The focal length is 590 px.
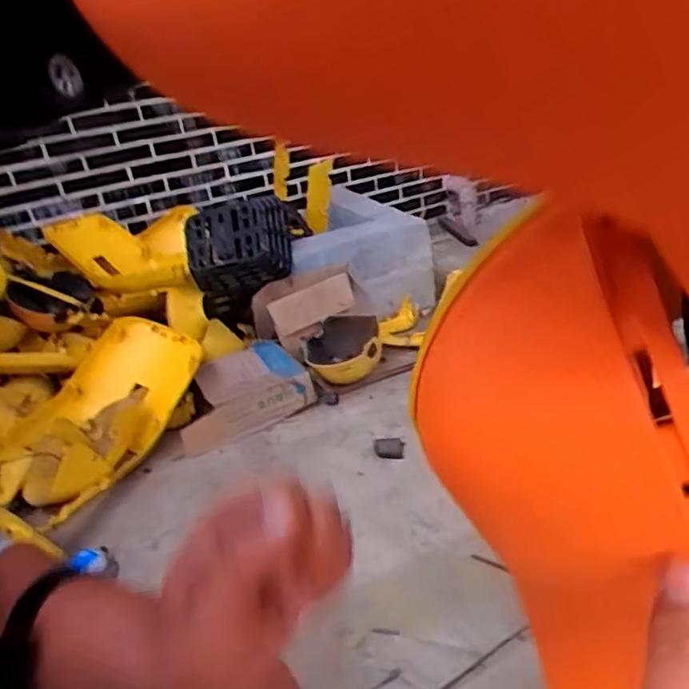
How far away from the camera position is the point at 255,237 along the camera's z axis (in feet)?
5.79

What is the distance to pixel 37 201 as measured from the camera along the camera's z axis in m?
2.07

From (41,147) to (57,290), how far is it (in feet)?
1.58

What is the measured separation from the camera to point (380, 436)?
151.7cm

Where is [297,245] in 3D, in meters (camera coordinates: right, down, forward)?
(-0.153, -0.324, 1.948)

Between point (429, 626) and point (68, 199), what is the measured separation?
185.2cm

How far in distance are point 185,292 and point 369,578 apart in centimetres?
102.6

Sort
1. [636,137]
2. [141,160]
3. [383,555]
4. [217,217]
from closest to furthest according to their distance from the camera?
[636,137]
[383,555]
[217,217]
[141,160]

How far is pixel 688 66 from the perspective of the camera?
0.10 metres

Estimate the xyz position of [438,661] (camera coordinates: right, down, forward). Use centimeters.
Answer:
(15.4, 52.0, 97.3)

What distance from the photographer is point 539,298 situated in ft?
0.66

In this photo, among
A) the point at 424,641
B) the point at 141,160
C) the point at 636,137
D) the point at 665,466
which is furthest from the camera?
the point at 141,160

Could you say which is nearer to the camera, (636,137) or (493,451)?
(636,137)

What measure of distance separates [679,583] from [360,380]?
1571mm

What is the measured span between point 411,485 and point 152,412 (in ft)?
2.35

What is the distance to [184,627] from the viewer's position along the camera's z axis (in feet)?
0.88

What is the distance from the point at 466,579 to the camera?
111.1 cm

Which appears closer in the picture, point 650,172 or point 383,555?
point 650,172

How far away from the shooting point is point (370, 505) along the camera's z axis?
4.305 ft

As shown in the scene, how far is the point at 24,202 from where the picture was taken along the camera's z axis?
6.618 feet

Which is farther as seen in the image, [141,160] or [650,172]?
[141,160]

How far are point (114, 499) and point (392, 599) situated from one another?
0.76 m

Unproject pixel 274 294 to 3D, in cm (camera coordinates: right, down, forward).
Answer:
(-21.1, -15.1, 179.4)
